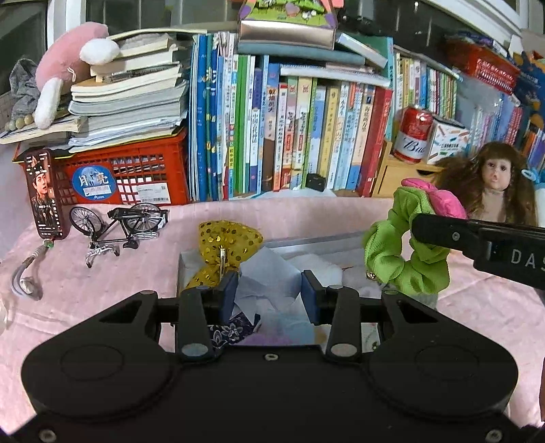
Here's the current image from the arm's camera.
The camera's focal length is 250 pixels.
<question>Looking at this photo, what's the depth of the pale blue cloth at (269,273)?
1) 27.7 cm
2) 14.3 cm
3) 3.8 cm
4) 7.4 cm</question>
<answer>2) 14.3 cm</answer>
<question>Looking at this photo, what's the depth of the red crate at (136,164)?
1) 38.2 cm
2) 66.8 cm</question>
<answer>1) 38.2 cm</answer>
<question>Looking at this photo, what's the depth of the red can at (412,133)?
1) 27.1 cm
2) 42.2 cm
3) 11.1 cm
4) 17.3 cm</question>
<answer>2) 42.2 cm</answer>
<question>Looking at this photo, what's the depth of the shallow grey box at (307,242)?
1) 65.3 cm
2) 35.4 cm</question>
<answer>2) 35.4 cm</answer>
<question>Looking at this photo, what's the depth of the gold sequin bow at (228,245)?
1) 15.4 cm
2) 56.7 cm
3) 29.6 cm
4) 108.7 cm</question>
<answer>3) 29.6 cm</answer>
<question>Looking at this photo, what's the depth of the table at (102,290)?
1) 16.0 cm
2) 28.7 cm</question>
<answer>2) 28.7 cm</answer>
